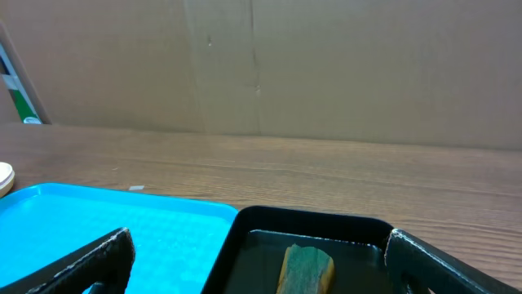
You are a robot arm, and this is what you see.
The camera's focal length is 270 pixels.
Operator question: is the tray located at (57, 216) on the right of the gripper? Return a boolean. false
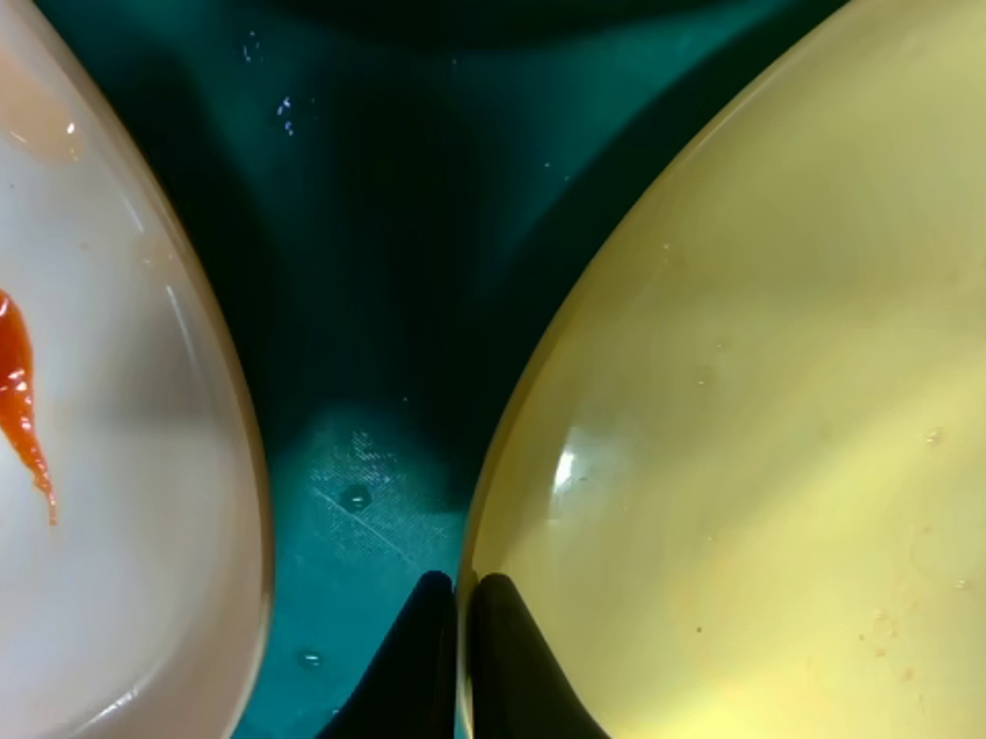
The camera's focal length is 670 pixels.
Operator question: is the pale white plate located at (3, 625) on the right of the gripper? Return a boolean. false
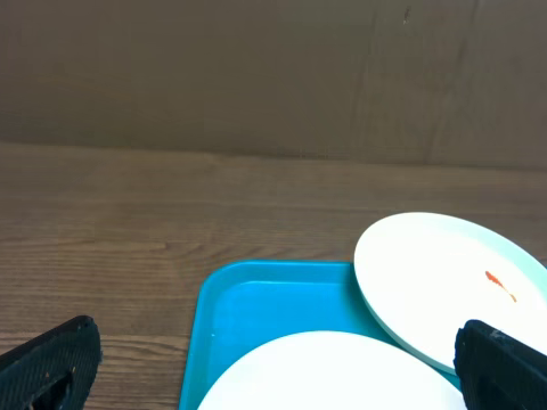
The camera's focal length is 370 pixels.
Operator question: is the round white plate located at (445, 273) on the right of the gripper? Return a boolean. true
